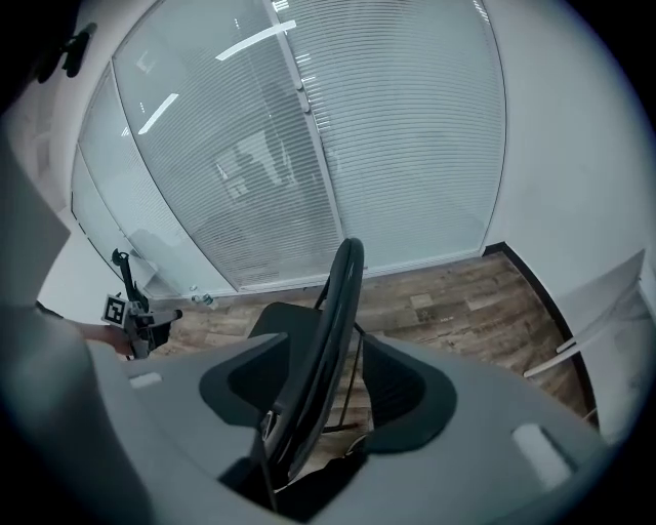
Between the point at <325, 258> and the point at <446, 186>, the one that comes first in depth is the point at <446, 186>.
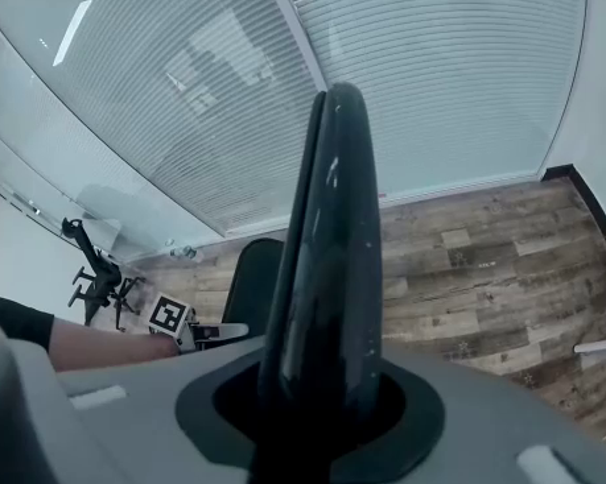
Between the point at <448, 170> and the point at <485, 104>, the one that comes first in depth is the point at <485, 104>.
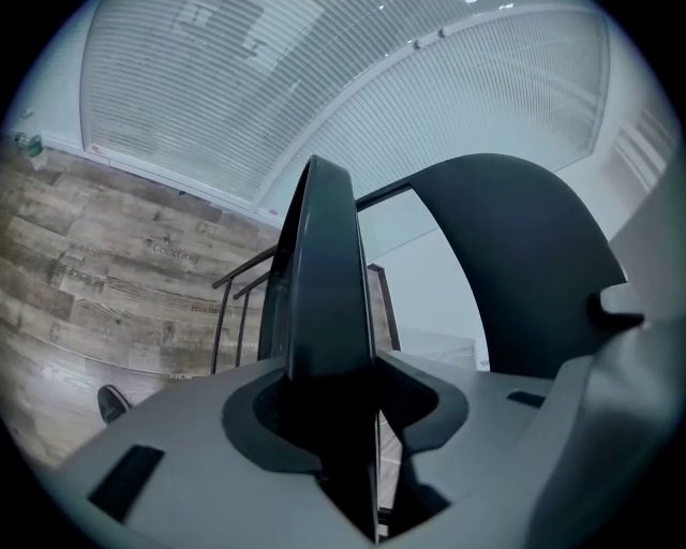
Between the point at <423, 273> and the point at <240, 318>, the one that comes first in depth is the point at <240, 318>.
